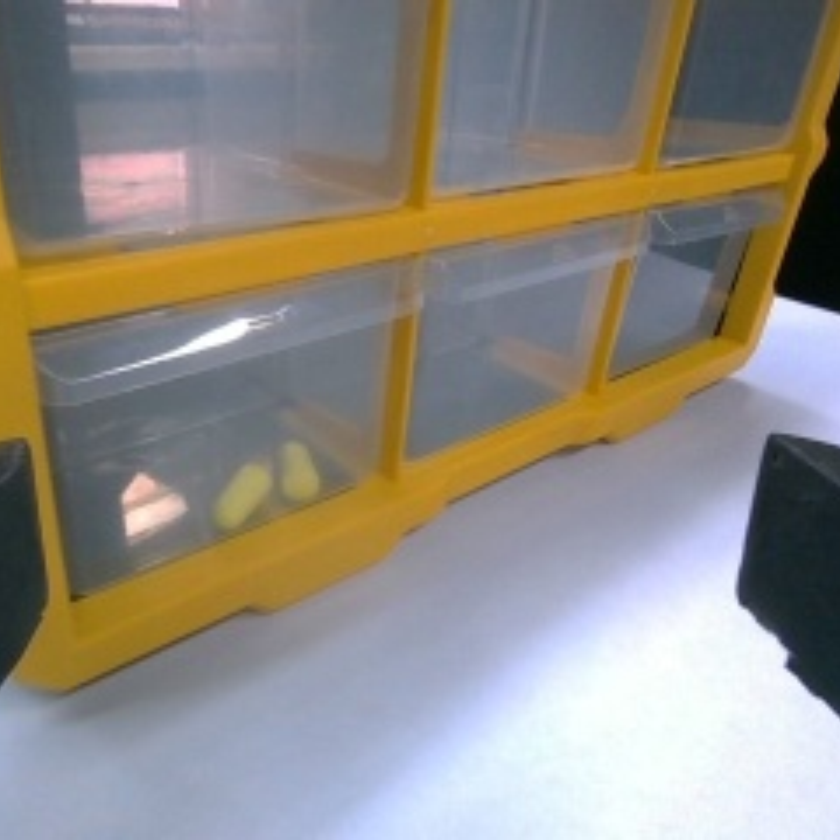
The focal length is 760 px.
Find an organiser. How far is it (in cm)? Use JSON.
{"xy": [687, 264], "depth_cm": 35.1}
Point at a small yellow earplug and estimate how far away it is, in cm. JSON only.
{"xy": [250, 484], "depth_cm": 22.9}
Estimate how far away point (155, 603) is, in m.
0.209
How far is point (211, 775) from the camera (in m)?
0.189
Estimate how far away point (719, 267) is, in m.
0.371
